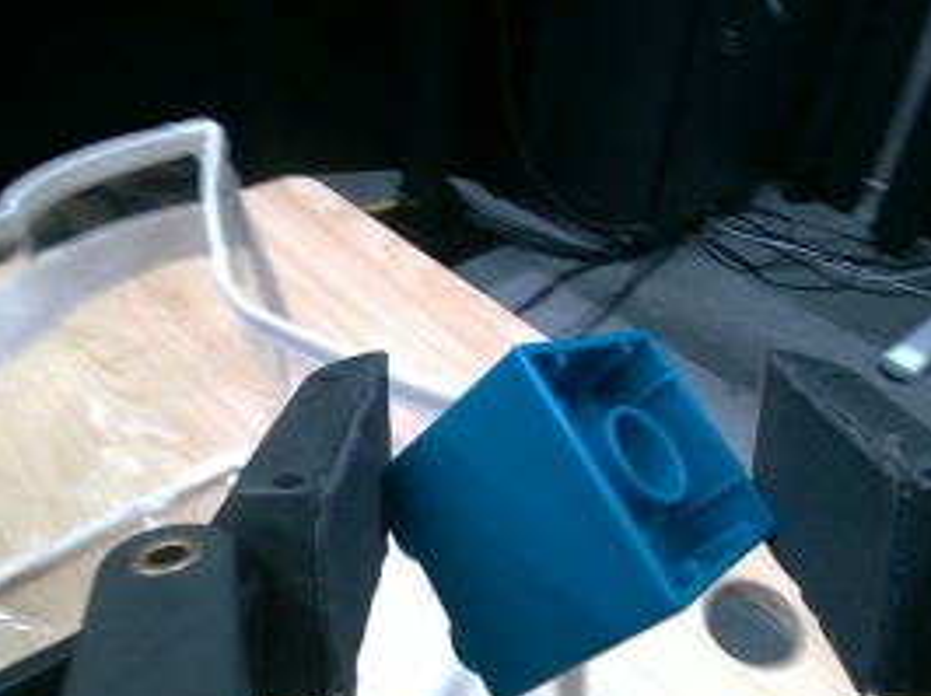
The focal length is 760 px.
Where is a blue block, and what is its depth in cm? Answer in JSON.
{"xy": [575, 501], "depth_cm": 7.0}
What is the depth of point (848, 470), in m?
0.074
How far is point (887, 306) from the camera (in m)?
1.735
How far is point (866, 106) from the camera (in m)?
1.900
